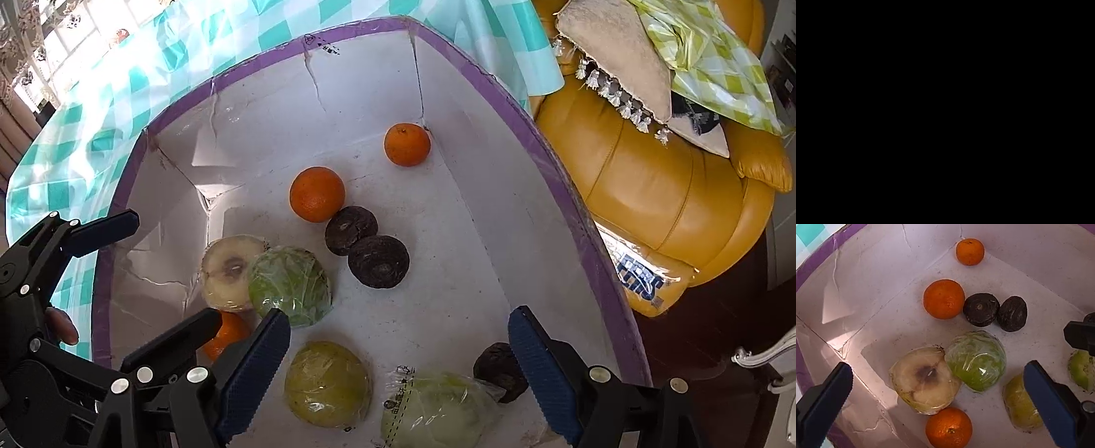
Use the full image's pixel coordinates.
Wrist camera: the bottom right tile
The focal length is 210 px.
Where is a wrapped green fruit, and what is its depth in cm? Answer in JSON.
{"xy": [976, 360], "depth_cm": 16.5}
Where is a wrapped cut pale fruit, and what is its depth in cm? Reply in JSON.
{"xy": [924, 381], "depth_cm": 17.1}
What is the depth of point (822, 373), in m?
0.129
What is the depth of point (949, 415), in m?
0.159
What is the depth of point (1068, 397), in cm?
6.4
